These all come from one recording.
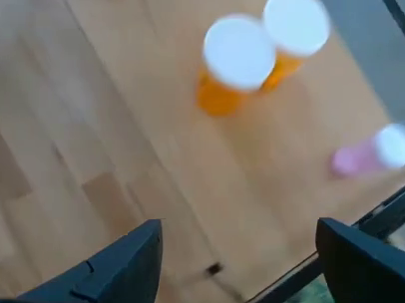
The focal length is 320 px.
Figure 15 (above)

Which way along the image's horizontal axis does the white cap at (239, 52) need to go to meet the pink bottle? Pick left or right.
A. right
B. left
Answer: A.
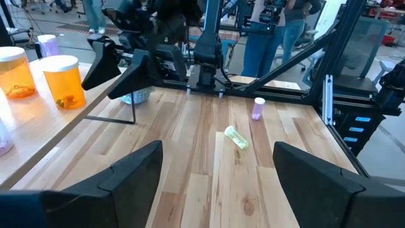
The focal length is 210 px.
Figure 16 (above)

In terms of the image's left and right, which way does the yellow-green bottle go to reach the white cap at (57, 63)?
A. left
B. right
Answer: A.
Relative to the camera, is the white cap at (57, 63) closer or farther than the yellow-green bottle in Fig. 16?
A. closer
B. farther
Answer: A.
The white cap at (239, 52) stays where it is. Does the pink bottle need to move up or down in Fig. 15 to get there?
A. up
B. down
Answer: A.
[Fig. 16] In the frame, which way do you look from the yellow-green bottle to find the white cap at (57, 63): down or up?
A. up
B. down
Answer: A.
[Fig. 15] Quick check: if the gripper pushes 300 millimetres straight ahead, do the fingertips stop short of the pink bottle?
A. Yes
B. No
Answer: B.
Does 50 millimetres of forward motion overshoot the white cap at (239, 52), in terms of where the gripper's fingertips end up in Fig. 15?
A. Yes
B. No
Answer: B.
